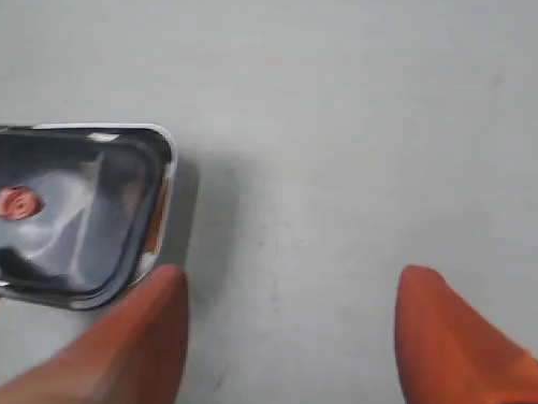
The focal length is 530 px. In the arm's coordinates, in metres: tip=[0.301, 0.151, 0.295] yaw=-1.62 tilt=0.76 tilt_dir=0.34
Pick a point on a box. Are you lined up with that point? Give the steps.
Box: at (165, 158)
Spot straight below the gripper: (427, 337)
Gap right in the image ≈ -0.199 m
Gap up in the image ≈ 0.140 m
Image right, in the arm's axes = (cos(yaw), sin(yaw)) = (cos(-1.62), sin(-1.62)) = (-0.049, -0.999)
Image up, in the arm's axes = (-sin(yaw), cos(yaw)) = (0.999, -0.049)
Move = gap right × image right + gap up × image up = -0.199 × (-0.049, -0.999) + 0.140 × (0.999, -0.049) = (0.150, 0.192) m
New position = tip + move = (0.301, 0.151) + (0.150, 0.192) = (0.451, 0.343) m
Distance to move = √(0.150² + 0.192²) = 0.244 m
Lined up (within 0.02 m)? 0.244 ≥ 0.02, so no
